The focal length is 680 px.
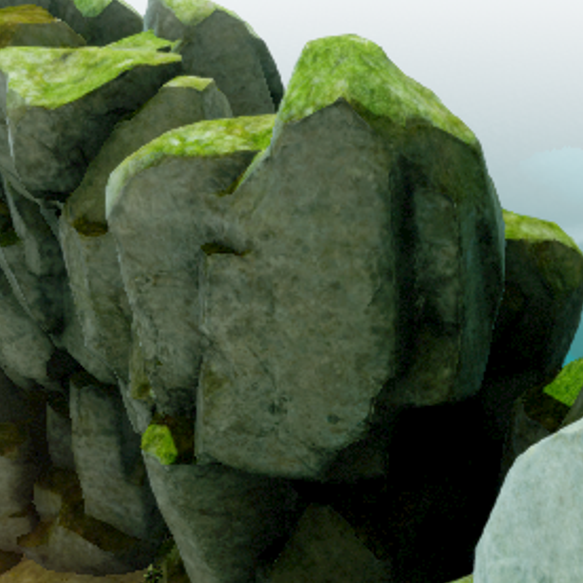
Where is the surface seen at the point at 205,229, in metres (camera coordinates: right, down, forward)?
(-1.05, -0.72, 9.17)

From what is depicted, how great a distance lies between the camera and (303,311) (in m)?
8.76

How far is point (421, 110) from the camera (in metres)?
8.56

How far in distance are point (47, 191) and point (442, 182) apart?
25.6 ft

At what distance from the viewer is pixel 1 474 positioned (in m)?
23.5

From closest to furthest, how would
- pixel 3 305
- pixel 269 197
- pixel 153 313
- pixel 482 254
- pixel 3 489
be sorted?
pixel 269 197 < pixel 482 254 < pixel 153 313 < pixel 3 305 < pixel 3 489

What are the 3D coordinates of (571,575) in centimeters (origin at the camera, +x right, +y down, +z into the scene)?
(152, 154, 333)

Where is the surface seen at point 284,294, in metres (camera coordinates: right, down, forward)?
(-0.06, 0.10, 8.76)

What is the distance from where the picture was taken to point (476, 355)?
942 centimetres

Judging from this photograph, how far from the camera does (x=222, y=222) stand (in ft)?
29.2

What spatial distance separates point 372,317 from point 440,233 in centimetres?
134

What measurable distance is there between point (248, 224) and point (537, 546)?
5734mm

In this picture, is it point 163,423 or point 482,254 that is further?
point 163,423

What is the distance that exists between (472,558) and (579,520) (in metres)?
9.52

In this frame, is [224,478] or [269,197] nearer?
[269,197]

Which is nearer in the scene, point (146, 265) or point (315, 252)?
point (315, 252)

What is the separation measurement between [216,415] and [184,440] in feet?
3.38

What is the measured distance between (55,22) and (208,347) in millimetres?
10535

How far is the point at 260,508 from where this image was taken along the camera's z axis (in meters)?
10.8

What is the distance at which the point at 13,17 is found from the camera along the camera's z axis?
1635 centimetres

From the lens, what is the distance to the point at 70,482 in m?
23.9

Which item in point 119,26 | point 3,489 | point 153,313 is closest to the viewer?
point 153,313

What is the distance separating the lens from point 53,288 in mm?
19314
